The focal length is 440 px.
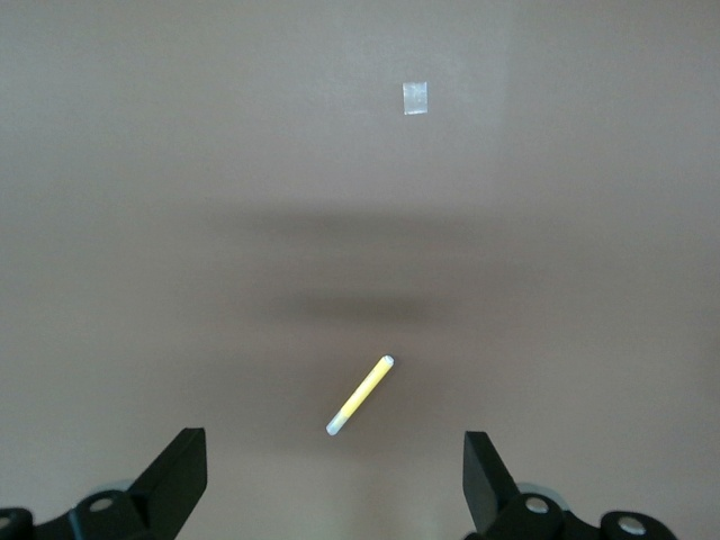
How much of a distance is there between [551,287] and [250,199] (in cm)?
35.8

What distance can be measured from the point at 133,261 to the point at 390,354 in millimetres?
328

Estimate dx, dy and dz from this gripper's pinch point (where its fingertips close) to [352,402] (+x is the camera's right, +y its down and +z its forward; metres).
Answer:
(-0.003, 0.098, 0.384)

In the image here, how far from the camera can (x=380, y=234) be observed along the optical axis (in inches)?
19.37

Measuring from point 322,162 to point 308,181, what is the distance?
0.026 m

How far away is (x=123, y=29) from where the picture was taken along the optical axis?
43.9 cm

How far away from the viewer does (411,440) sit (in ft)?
1.878

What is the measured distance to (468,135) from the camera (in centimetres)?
45.6

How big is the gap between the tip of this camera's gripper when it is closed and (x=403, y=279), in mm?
351

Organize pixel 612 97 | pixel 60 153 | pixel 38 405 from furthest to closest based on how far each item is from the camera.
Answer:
pixel 38 405
pixel 60 153
pixel 612 97

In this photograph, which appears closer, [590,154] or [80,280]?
[590,154]

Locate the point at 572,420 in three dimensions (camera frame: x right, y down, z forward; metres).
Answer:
(0.266, 0.185, 0.552)

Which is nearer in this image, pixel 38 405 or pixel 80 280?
pixel 80 280

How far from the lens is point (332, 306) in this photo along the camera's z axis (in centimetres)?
52.1

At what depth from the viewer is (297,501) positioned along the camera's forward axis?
0.613m

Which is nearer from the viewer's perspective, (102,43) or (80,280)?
(102,43)

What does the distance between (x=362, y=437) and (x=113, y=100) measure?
1.620 feet

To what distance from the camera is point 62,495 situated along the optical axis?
62.9 cm

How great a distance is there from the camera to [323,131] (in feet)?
1.512

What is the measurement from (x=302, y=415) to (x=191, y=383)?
0.149 m

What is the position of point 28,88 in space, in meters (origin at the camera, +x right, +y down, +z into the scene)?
(-0.356, -0.199, 0.461)

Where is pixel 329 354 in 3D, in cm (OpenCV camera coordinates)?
(-4.3, 9.9, 54.0)

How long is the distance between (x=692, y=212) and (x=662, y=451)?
0.313 meters

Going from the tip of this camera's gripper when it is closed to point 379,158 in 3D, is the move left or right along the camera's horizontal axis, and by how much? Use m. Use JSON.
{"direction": "right", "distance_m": 0.028}

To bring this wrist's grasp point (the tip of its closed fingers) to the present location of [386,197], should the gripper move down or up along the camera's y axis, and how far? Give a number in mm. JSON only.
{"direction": "up", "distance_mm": 147}

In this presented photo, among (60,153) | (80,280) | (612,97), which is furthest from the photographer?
(80,280)

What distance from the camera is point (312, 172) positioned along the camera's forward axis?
1.557 feet
